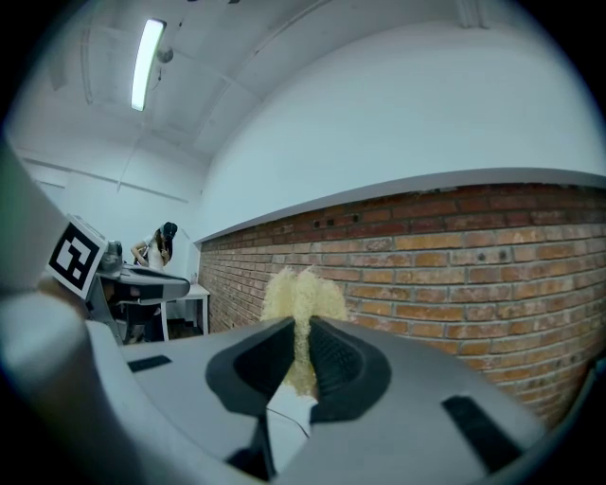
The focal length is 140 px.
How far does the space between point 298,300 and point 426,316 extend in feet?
1.644

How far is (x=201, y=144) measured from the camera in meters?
1.922

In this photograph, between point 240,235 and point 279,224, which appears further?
point 240,235

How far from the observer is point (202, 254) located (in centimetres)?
198.1

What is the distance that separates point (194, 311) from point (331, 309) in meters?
2.774

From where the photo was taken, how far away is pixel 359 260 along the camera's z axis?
1.754 feet

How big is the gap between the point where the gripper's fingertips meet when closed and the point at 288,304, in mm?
13

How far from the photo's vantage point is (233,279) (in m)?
1.152

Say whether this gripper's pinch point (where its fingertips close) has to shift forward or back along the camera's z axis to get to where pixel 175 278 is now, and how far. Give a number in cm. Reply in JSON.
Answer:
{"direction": "forward", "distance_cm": 6.4}

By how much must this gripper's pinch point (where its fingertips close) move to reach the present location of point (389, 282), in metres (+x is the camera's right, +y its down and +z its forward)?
(0.307, 0.077, 0.344)

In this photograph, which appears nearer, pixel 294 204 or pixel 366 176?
pixel 366 176

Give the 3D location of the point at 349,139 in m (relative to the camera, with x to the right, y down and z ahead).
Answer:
(0.176, -0.405, 0.463)

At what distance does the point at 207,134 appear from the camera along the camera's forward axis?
5.665 feet

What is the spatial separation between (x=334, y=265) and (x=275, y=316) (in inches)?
19.87

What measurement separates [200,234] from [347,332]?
215.0 cm

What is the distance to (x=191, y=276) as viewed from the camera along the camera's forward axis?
6.399 ft

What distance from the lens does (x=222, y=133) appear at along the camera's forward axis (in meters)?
1.758

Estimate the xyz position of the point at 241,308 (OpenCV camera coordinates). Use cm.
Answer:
(-47.4, 48.3, 100.4)

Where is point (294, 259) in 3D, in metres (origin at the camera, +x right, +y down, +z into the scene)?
(-0.045, 0.071, 0.743)

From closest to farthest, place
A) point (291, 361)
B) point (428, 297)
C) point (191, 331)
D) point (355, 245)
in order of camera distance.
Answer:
point (291, 361), point (428, 297), point (355, 245), point (191, 331)

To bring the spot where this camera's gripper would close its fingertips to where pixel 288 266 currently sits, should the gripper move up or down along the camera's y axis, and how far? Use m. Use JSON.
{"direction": "down", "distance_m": 0.061}

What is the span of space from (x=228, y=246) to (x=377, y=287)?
1313 millimetres

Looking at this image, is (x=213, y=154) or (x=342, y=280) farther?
(x=213, y=154)

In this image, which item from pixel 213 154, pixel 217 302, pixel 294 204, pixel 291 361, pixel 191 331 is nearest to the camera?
pixel 291 361

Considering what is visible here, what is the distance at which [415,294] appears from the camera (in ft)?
1.280

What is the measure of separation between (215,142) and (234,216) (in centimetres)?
207.7

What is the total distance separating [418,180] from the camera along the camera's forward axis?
1.107 feet
